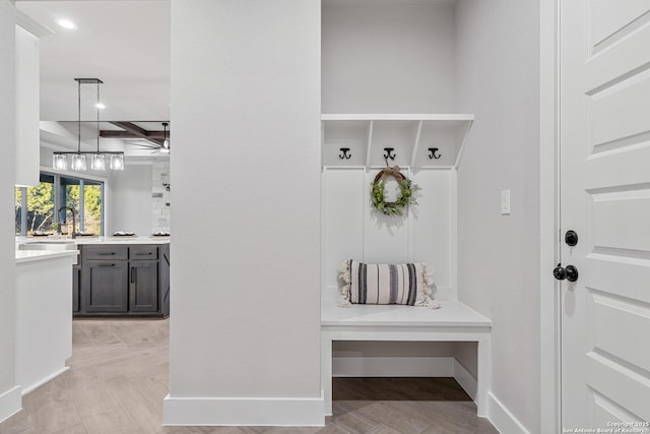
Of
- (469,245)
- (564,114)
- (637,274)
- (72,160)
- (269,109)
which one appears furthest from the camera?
(72,160)

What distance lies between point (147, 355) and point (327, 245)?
6.19 ft

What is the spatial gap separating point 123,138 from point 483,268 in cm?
731

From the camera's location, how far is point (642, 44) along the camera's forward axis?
3.74 ft

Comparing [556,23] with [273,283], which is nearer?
[556,23]

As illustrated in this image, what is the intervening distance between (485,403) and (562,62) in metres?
1.75

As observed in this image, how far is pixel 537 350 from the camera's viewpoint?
1.59 m

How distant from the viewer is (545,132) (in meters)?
1.54

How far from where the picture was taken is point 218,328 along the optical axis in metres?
2.01

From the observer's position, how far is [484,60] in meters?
2.12

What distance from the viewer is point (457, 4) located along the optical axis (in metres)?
2.54

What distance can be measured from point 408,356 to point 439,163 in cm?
139

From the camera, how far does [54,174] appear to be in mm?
6781

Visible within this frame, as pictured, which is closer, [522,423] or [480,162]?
[522,423]

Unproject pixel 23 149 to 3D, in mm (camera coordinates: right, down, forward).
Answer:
(-2112, -470, 2574)

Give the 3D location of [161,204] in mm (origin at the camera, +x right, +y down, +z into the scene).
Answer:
(-3731, -279, 8398)

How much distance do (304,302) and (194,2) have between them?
1.74 m

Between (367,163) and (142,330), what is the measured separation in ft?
9.94

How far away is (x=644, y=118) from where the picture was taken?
1.14m

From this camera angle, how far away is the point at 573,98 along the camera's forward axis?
56.3 inches

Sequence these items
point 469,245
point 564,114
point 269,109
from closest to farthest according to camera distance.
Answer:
1. point 564,114
2. point 269,109
3. point 469,245

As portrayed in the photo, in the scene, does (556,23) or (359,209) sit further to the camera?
(359,209)

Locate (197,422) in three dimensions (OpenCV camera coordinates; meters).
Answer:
(-0.69, 1.11, 1.99)
